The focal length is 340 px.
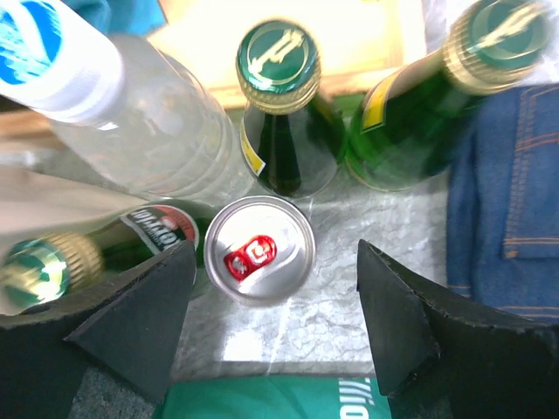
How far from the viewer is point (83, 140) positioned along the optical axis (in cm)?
13.1

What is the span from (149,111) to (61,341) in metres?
0.08

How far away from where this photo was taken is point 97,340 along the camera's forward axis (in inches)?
2.95

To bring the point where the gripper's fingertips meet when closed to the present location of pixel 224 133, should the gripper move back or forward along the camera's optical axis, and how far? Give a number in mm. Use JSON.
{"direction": "forward", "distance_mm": 30}

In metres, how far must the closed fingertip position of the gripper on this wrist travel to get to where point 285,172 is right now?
0.05

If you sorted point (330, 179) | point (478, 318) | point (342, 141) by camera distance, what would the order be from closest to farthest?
point (478, 318) → point (342, 141) → point (330, 179)

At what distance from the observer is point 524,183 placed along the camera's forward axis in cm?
24.5

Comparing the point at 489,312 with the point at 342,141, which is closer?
the point at 489,312

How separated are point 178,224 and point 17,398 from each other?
12.8cm

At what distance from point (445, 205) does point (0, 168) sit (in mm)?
386

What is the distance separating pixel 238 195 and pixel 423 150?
0.15 m

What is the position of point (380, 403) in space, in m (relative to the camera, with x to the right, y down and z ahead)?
(0.068, 0.142, 0.246)

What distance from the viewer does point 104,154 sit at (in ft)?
0.45

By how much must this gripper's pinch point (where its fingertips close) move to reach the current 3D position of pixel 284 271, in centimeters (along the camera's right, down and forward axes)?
(0.4, 1.1, 0.8)

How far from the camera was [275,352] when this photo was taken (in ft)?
0.94

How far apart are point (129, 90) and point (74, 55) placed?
0.02 meters

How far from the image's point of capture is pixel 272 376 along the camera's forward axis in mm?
275

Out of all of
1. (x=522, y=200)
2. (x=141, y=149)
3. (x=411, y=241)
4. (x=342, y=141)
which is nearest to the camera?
(x=141, y=149)

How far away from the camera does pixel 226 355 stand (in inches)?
11.35

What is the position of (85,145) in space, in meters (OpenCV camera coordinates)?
(-0.080, -0.025, 0.135)

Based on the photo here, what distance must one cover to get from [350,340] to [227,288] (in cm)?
16.6

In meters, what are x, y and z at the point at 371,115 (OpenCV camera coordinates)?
(0.046, -0.049, 0.183)

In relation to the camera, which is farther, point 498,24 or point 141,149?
point 141,149

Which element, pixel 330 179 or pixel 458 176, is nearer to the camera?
pixel 330 179

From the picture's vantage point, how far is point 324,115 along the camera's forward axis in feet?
0.52

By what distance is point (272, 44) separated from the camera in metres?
0.10

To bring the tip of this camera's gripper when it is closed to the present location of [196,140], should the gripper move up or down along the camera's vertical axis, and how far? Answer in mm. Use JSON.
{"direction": "up", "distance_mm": 47}
